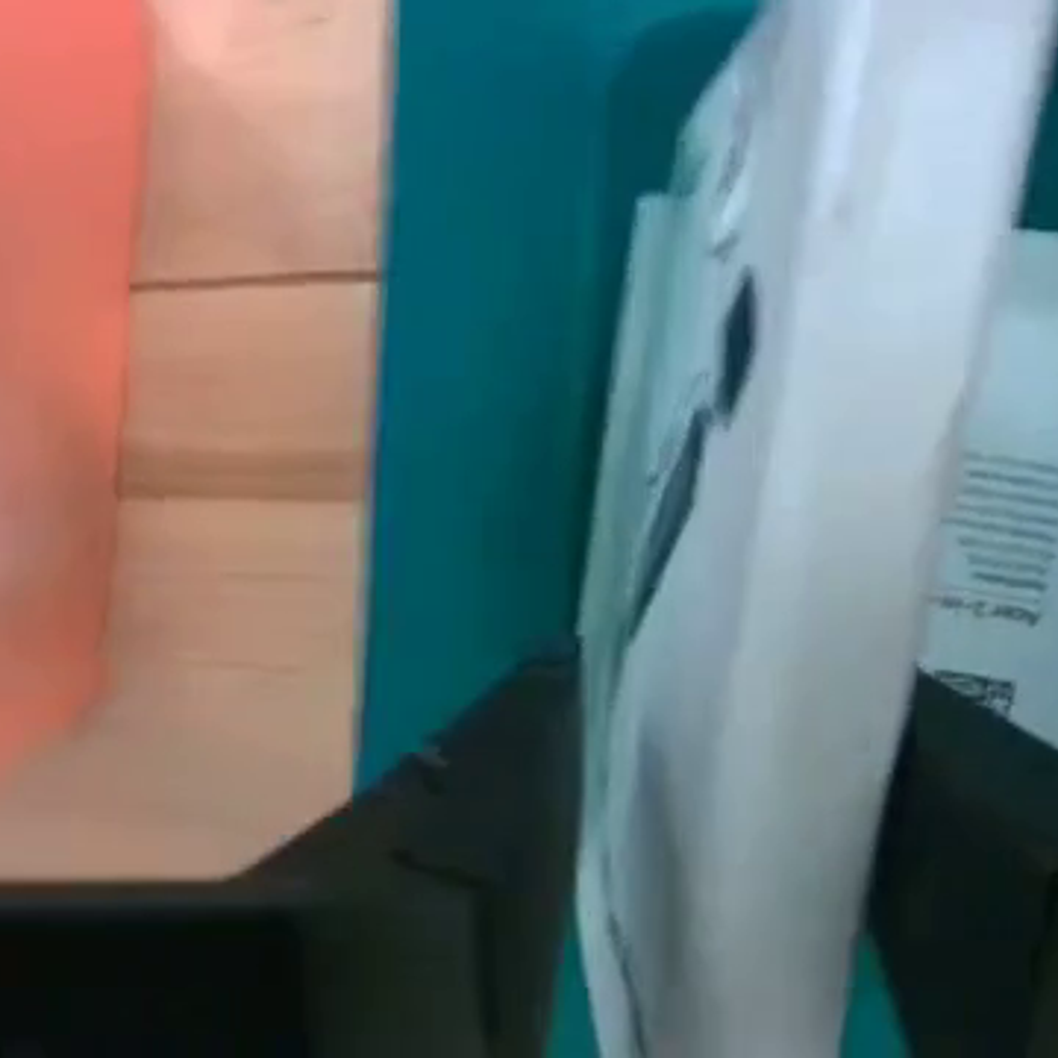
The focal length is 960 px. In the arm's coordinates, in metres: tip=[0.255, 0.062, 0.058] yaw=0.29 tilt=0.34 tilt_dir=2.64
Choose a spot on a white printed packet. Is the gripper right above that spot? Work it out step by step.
White printed packet: pixel (797, 504)
Going straight down, the gripper lands at: (728, 692)
Error right in the image: about 0.009 m
Error up in the image: about 0.024 m
Image right, in the arm's axes = (cos(yaw), sin(yaw)) = (cos(0.29), sin(0.29)) = (0.958, 0.286)
Image up, in the arm's axes = (-sin(yaw), cos(yaw)) = (-0.286, 0.958)
Move = error right * image right + error up * image up = 0.009 * (0.958, 0.286) + 0.024 * (-0.286, 0.958) = (0.002, 0.026) m
New position = tip + move = (0.255, 0.062) + (0.002, 0.026) = (0.257, 0.088) m
Length of the move = sqrt(0.002^2 + 0.026^2) = 0.026 m
Lined up (within 0.02 m)? 0.026 >= 0.02, so no
